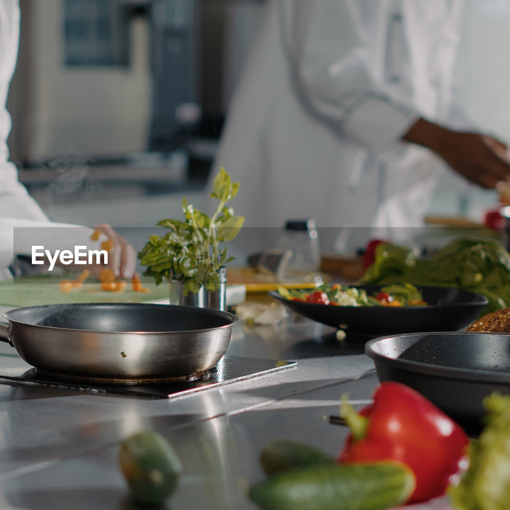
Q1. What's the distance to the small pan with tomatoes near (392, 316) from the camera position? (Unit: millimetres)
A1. about 1748 mm

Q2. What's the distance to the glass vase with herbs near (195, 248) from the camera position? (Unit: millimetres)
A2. about 1681 mm

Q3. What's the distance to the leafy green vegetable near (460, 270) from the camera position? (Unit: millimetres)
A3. about 1953 mm

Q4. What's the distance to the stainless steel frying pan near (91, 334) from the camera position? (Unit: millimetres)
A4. about 1443 mm

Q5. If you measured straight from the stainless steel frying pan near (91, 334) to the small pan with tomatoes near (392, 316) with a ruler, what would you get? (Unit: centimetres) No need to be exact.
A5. about 46 cm

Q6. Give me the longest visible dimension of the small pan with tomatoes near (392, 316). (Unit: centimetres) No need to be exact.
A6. about 26 cm

